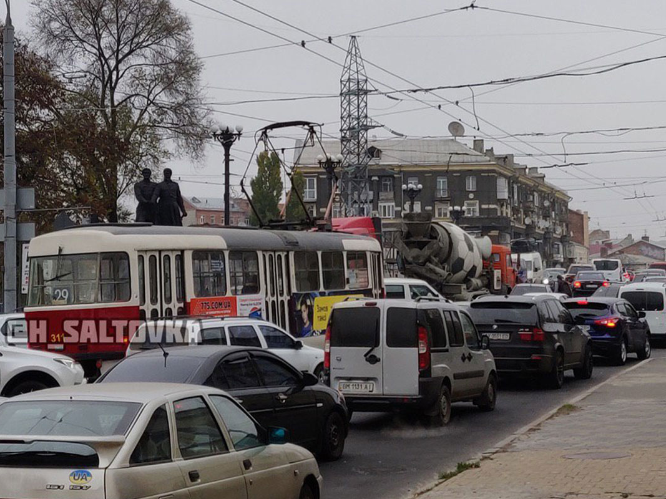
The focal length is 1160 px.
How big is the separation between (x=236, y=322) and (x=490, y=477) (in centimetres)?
636

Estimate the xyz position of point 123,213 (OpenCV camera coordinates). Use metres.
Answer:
(-9.20, -1.58, 50.96)

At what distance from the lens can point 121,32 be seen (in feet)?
156

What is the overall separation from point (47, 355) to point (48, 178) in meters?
26.7

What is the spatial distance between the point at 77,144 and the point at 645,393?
2848 cm

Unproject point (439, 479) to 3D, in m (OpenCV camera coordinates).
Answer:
(1.04, 2.27, 11.38)

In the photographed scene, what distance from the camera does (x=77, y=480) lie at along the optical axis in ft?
20.7

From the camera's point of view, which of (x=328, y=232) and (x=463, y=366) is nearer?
(x=463, y=366)

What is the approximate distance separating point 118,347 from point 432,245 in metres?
18.5

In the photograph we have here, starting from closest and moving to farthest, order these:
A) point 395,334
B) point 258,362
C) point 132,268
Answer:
point 258,362, point 395,334, point 132,268

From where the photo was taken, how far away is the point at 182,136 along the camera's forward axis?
161 ft

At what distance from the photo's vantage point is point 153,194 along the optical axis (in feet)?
87.4

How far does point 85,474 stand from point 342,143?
4539cm

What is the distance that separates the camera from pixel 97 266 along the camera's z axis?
20.3m

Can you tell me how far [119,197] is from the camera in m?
48.5

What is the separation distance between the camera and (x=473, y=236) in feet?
136

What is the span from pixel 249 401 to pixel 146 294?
9409 millimetres

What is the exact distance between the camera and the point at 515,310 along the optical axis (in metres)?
20.9

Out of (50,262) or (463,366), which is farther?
(50,262)

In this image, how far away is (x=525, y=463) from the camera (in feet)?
39.5

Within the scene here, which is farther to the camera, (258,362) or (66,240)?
(66,240)

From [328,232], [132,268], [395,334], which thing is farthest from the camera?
[328,232]

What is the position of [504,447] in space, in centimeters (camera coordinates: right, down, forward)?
(198, 229, 1336)
